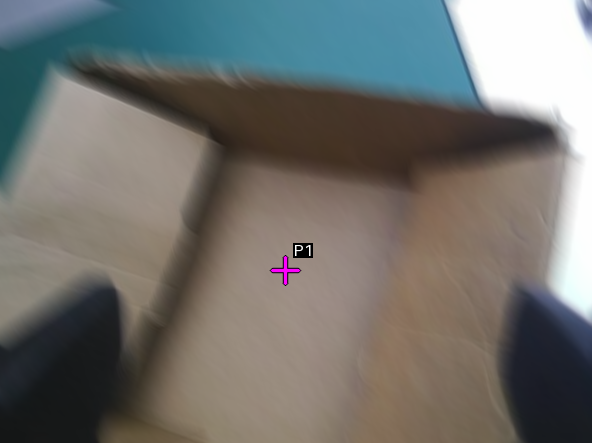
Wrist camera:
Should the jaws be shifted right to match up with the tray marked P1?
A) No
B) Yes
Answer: A
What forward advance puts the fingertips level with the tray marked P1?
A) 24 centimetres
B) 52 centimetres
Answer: A
